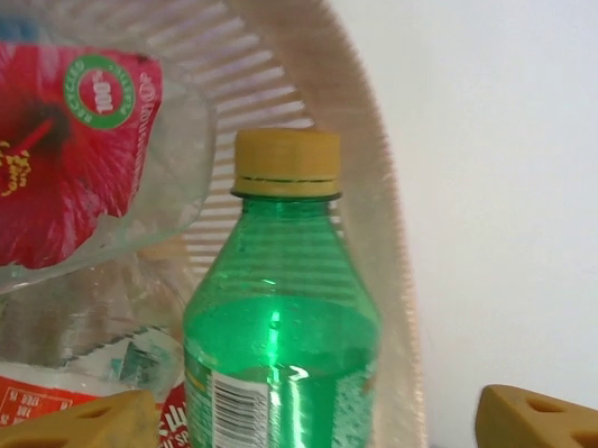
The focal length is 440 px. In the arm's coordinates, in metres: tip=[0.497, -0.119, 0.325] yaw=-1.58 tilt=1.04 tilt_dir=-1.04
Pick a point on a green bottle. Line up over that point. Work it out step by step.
Green bottle: at (284, 345)
Going straight down, the gripper lands at: (117, 363)
Gap right in the image ≈ 0.016 m
Gap up in the image ≈ 0.008 m
Image right, in the arm's axes = (cos(yaw), sin(yaw)) = (cos(-1.58), sin(-1.58)) = (-0.009, -1.000)
Image up, in the arm's axes = (-sin(yaw), cos(yaw)) = (1.000, -0.009)
Move = gap right * image right + gap up * image up = 0.016 * (-0.009, -1.000) + 0.008 * (1.000, -0.009) = (0.008, -0.016) m
Target = tip + move = (0.497, -0.119) + (0.008, -0.016) = (0.505, -0.135) m
Distance to move = sqrt(0.008^2 + (-0.016)^2) = 0.018 m
Already lined up (within 0.02 m)? 0.018 < 0.02, so yes
